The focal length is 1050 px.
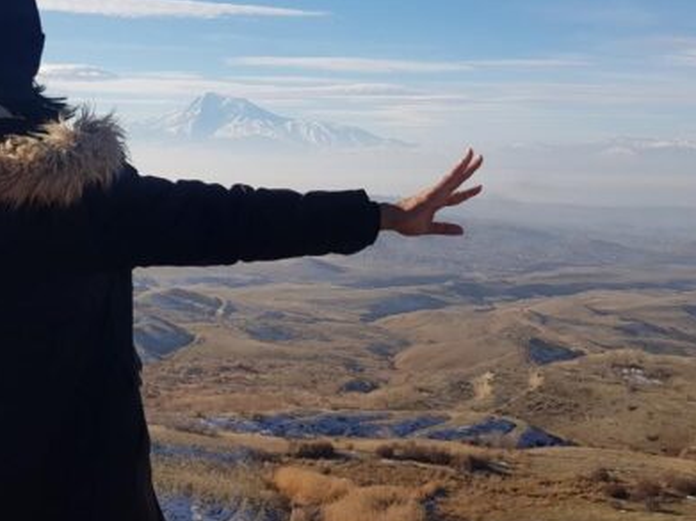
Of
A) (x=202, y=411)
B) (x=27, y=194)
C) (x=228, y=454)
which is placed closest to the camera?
(x=27, y=194)

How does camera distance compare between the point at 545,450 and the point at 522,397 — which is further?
the point at 522,397

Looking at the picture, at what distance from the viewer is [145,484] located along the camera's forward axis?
130 inches

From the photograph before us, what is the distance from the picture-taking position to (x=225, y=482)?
16.0 metres

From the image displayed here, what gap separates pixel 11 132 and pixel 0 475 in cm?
100

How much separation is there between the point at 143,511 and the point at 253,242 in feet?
3.28

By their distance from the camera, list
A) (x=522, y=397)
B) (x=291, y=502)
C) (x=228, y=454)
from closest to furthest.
(x=291, y=502) < (x=228, y=454) < (x=522, y=397)

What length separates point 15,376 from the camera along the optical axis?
9.45 ft

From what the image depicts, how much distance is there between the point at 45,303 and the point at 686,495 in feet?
53.6

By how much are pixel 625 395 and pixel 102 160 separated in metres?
37.6

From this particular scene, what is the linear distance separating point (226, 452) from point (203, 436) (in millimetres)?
2599

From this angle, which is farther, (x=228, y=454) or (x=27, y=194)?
(x=228, y=454)

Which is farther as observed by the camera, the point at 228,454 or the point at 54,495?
the point at 228,454

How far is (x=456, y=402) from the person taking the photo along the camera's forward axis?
1725 inches

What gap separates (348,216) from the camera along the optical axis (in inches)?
118

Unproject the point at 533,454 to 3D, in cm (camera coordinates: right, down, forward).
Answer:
(371, 393, 2212)

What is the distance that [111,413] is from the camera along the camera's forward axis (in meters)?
3.10

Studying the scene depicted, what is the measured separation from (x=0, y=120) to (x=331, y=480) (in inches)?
546

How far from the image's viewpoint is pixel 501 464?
65.7ft

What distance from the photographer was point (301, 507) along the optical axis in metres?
15.1

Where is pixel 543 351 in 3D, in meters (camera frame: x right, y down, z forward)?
(13.69, 6.37, 76.80)

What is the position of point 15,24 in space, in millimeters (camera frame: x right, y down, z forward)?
(-1007, -719, 3058)

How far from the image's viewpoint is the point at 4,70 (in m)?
3.07
